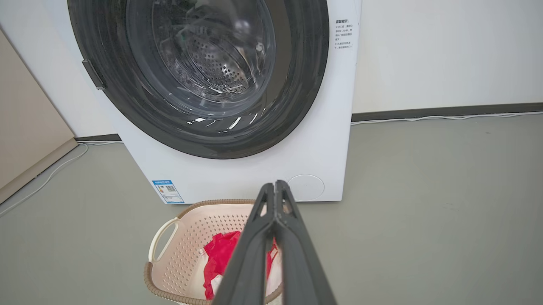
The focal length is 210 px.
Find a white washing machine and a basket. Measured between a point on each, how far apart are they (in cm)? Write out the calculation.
White washing machine: pixel (221, 74), depth: about 50.3 cm
Basket: pixel (212, 217), depth: about 59.3 cm
Gap across the image: about 36.8 cm
Depth gap = 59.3 - 50.3 = 9.0 cm
Distance = sqrt(gap across the image^2 + depth gap^2) = sqrt(36.8^2 + 9.0^2) = 37.9 cm
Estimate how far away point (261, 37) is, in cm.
43.7
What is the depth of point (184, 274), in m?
0.531
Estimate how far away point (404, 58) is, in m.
0.893
